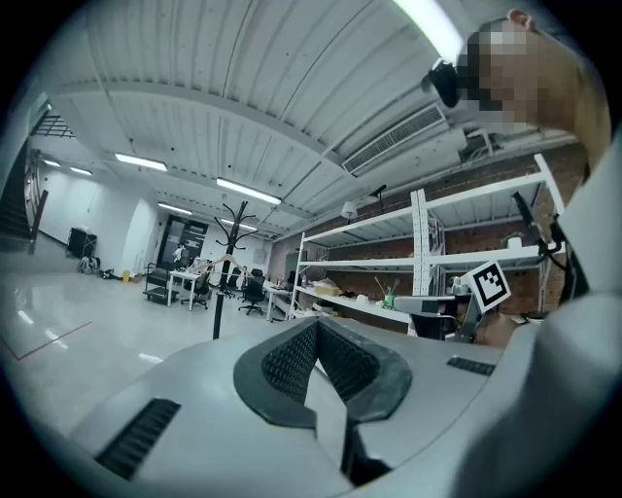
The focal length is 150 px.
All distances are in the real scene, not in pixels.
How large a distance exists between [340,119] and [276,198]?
1.689m

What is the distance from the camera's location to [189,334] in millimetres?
1714

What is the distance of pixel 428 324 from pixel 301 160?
94.75 inches

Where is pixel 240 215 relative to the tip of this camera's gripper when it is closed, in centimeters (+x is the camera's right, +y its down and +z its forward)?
(-59.4, -31.9, 100.4)

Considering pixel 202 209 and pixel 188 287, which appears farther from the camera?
pixel 202 209

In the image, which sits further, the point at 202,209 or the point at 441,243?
the point at 202,209

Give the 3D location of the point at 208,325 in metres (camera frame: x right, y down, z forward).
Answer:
(-1.939, 1.446, 2.220)

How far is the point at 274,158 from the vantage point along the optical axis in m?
2.054

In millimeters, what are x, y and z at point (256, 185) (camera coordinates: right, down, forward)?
(-1199, -1338, 2879)

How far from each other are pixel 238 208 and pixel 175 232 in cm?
318.9

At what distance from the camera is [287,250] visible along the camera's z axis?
5.006 metres

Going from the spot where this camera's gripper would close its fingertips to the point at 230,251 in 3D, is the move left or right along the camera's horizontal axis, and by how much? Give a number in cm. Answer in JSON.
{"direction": "left", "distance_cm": 64.5}

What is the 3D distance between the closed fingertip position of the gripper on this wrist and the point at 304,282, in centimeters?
240.8

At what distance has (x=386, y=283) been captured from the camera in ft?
5.783

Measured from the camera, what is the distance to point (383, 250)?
6.268 feet

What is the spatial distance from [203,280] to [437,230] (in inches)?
171.53

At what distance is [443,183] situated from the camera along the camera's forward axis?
4.372 ft

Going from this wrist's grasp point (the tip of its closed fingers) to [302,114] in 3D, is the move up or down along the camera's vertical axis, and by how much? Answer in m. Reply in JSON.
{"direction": "up", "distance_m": 1.545}

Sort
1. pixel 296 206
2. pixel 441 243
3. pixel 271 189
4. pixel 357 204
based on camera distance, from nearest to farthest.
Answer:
1. pixel 441 243
2. pixel 357 204
3. pixel 271 189
4. pixel 296 206

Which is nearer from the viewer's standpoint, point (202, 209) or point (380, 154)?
point (380, 154)

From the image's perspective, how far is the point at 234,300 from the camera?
4.429 metres

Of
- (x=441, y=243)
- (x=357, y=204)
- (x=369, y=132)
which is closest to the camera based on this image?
(x=441, y=243)

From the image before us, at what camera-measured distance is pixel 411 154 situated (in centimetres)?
122.1

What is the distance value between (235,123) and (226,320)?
11.483ft

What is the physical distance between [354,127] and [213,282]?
161.44 inches

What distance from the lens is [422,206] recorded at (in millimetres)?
964

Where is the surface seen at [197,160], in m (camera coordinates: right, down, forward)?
(-2.139, -1.646, 2.085)
